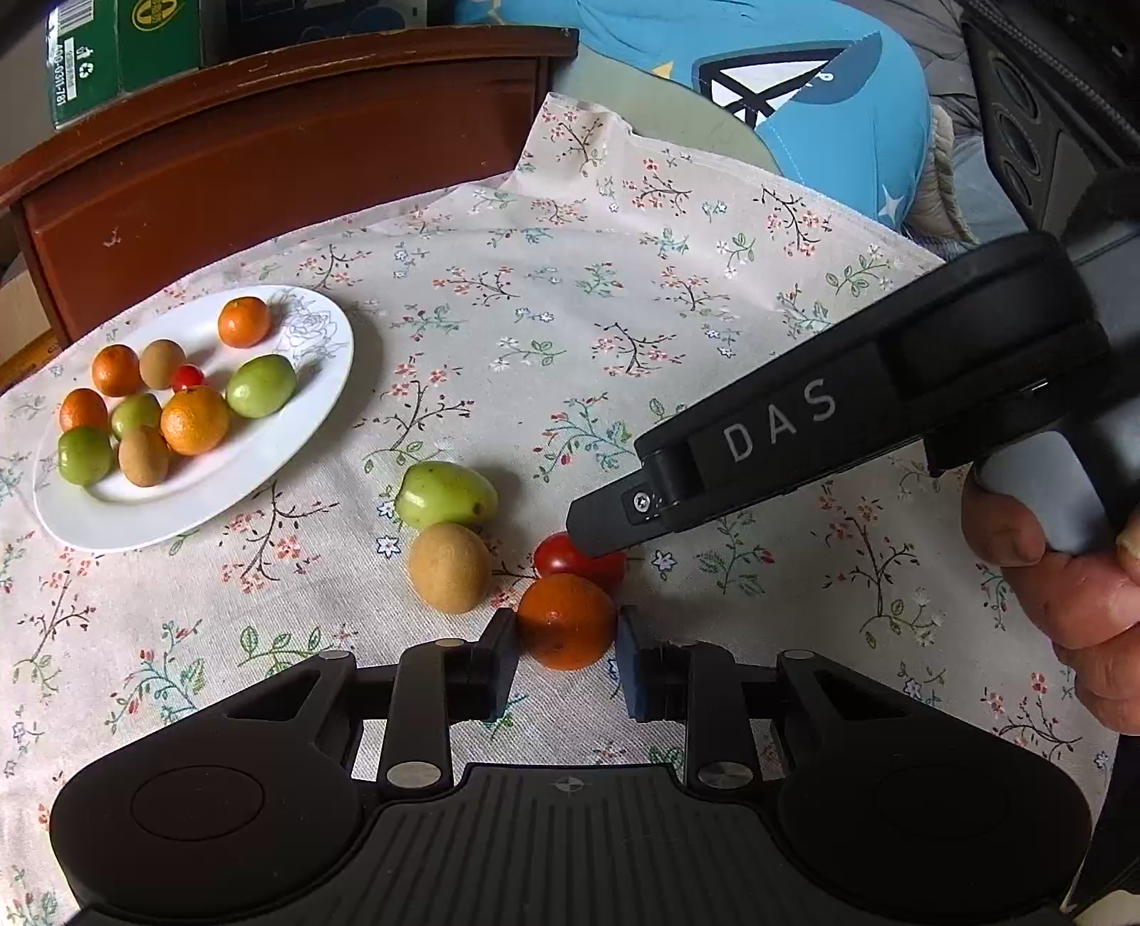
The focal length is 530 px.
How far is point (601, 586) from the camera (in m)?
0.180
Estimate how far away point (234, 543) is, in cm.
18.7
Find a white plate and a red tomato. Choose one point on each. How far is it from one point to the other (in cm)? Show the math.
White plate: pixel (156, 518), depth ≈ 17.5 cm
Red tomato: pixel (556, 554), depth ≈ 17.8 cm
Offset across the image ≈ 17.2 cm
Depth offset = 17.8 - 17.5 = 0.3 cm
Straight-line distance = √(offset across the image² + depth offset²) = √(17.2² + 0.3²) = 17.2 cm
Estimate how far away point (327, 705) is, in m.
0.077
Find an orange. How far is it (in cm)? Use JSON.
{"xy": [196, 416], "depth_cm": 19.4}
